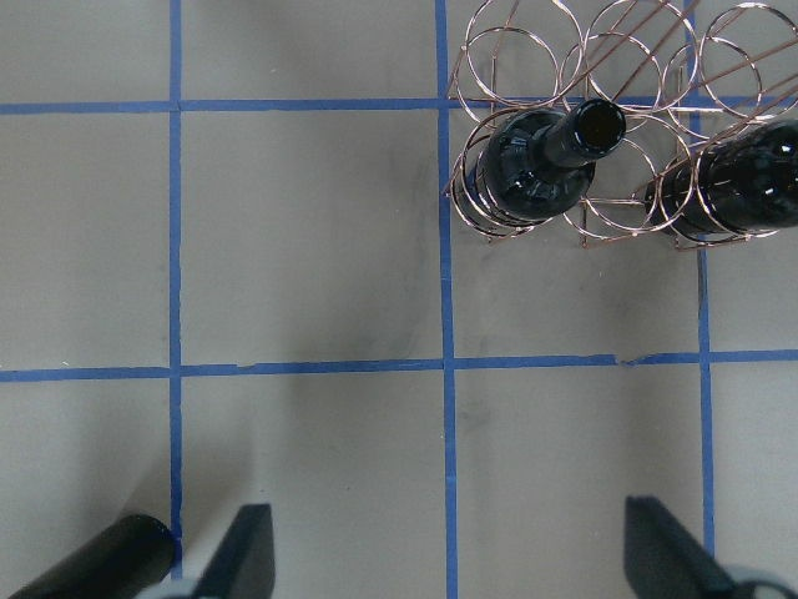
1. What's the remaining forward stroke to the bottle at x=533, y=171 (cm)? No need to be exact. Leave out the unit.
20
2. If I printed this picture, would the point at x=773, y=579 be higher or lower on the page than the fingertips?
lower
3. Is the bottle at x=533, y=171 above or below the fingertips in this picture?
above
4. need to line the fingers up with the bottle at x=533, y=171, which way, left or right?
right
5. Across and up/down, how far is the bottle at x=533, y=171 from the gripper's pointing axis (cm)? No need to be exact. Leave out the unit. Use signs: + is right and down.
7, -12
